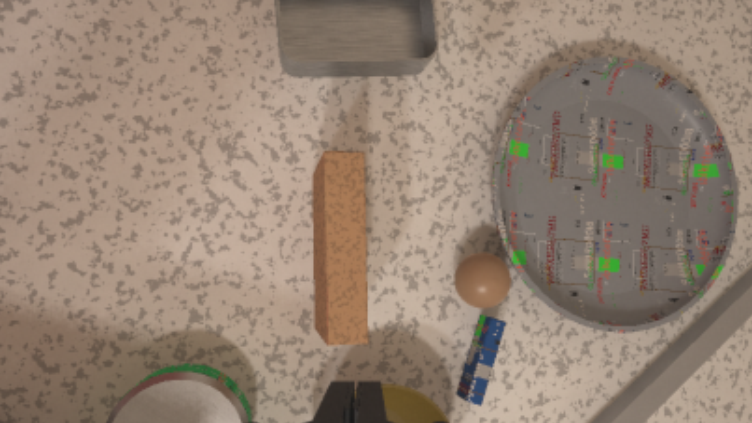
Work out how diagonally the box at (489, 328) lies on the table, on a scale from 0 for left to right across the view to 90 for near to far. 71 degrees
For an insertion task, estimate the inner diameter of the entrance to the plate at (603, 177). 20 cm
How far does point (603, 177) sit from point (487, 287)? 15 cm
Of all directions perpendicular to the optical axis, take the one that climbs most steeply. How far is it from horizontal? 13 degrees
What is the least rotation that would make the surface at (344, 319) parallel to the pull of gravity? 90 degrees
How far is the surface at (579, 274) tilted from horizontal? 0 degrees
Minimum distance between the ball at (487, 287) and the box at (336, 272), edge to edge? 7 cm
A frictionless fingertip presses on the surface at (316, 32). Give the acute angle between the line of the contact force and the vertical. 0 degrees
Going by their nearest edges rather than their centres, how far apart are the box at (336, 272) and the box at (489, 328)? 9 cm
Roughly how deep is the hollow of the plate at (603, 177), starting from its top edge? 2 cm
